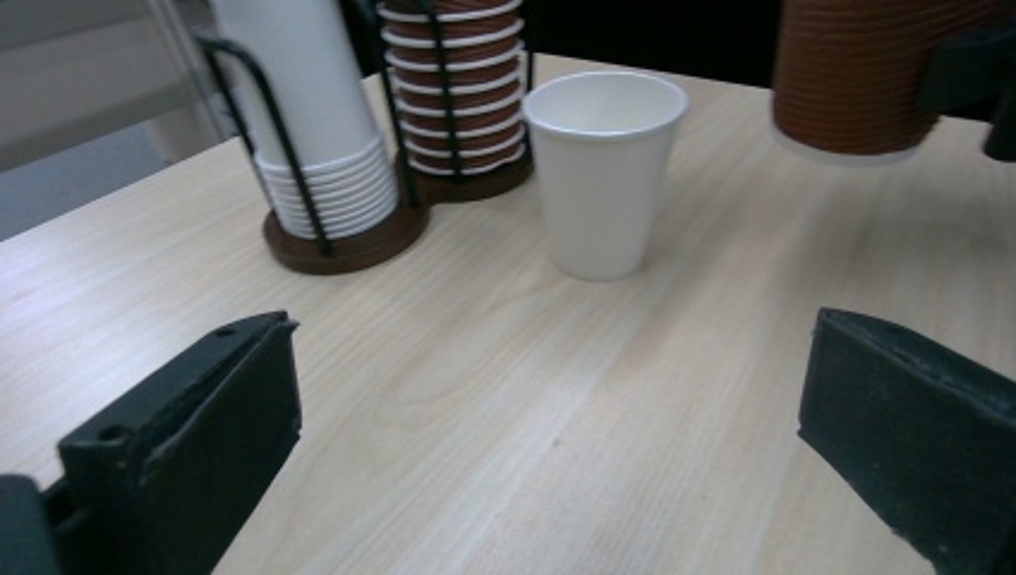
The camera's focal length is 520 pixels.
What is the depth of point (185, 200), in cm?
38.6
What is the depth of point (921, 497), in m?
0.067
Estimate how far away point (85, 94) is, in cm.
123.8
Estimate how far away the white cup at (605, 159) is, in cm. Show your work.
Actual size ≈ 10.8 cm
Endpoints: (605, 73), (605, 279)
Size in the image = 279 − 73 = 206 px
Depth = focal length × actual size ÷ size in the image = 520 × 10.8 ÷ 206 = 27.3 cm
